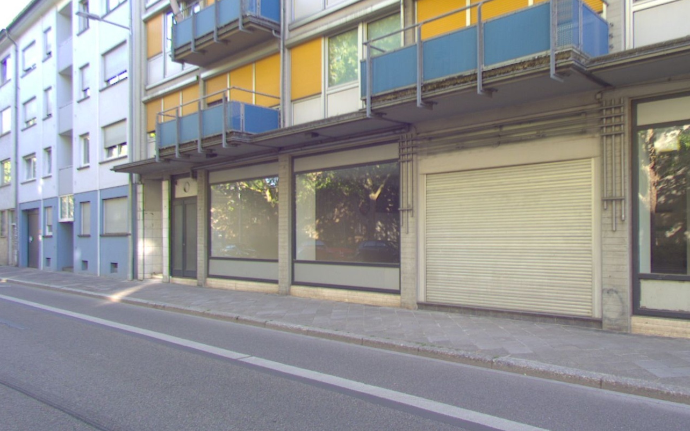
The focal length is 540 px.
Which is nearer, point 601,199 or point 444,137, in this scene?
point 601,199

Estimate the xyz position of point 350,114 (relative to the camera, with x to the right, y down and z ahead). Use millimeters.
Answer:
(133, -2174, 11987)

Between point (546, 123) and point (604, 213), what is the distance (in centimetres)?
167

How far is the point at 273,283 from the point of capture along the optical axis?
13.8 metres

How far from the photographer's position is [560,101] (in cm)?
826

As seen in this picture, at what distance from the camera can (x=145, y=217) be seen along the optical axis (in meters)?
19.2

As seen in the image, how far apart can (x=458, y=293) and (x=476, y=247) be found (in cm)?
94

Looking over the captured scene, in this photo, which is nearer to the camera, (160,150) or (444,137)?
(444,137)

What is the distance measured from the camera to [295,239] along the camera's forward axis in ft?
43.5

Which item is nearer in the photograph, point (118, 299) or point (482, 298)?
point (482, 298)

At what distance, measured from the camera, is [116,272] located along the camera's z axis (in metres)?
21.0

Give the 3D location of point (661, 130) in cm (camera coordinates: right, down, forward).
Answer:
(466, -122, 757)

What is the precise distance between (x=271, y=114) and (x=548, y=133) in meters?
7.10

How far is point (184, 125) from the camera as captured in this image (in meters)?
14.2

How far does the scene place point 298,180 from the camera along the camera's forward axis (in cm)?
1350

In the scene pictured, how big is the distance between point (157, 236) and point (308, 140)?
31.0ft

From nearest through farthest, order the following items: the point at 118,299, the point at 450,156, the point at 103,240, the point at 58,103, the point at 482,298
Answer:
the point at 482,298, the point at 450,156, the point at 118,299, the point at 103,240, the point at 58,103

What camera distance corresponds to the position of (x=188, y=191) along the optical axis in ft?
56.1

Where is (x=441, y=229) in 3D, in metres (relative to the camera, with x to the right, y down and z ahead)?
(1.85, 0.26, 10.05)

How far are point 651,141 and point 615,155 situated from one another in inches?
31.7

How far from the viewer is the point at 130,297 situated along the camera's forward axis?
49.2 ft

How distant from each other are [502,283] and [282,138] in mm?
5737

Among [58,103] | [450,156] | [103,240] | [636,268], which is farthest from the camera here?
[58,103]
